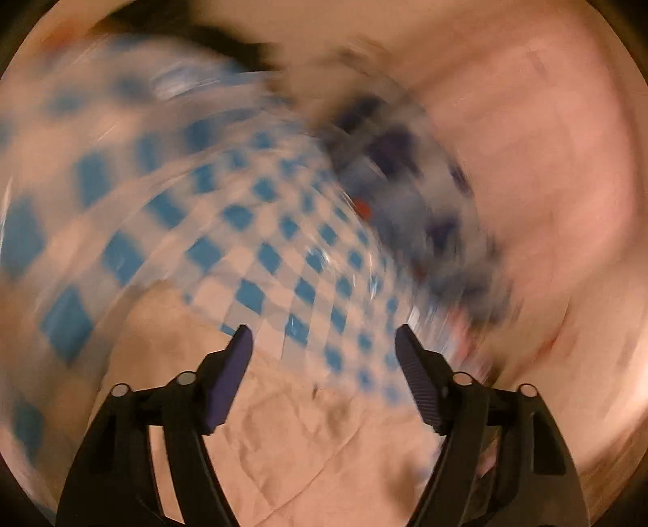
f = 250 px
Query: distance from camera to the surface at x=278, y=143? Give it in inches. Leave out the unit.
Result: 21.8
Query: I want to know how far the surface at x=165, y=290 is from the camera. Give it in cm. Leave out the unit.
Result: 23.9
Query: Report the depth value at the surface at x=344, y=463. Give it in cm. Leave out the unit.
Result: 25.9
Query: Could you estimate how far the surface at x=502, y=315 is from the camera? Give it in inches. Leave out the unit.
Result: 51.9
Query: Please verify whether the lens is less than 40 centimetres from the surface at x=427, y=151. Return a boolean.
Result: False
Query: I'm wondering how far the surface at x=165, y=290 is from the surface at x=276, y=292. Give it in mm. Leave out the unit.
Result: 208
